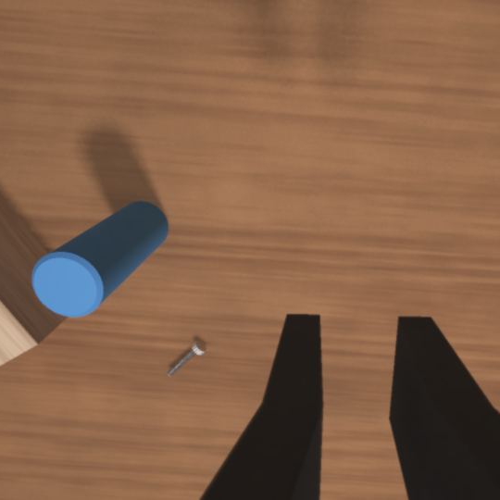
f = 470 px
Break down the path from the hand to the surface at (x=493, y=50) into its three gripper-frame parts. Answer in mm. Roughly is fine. right by 66 millimeters, up by 69 millimeters, forward by 129 millimeters
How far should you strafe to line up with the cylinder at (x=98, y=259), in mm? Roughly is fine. left by 81 millimeters
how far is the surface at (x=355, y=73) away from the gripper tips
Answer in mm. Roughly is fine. 144 millimeters
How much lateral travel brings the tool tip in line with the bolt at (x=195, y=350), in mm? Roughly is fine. left by 68 millimeters
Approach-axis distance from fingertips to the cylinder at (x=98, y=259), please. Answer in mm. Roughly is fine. 67 millimeters
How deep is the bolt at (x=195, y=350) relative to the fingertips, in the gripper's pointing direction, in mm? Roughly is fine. 128 millimeters
